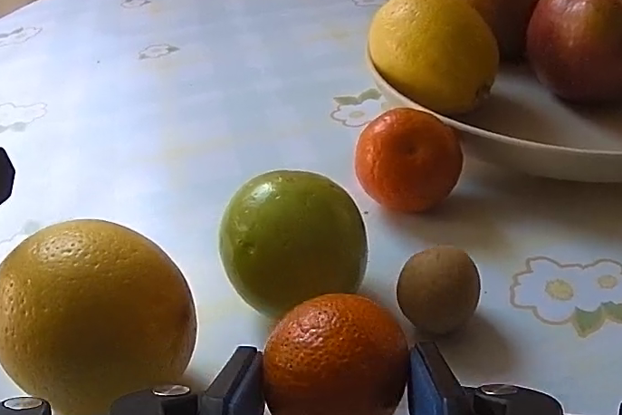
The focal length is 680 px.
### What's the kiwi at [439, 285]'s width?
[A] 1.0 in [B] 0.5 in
A

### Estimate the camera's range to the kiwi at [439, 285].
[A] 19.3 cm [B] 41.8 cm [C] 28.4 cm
A

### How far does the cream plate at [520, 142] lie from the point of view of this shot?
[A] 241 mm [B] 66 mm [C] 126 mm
A

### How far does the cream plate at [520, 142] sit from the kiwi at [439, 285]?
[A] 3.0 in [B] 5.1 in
A

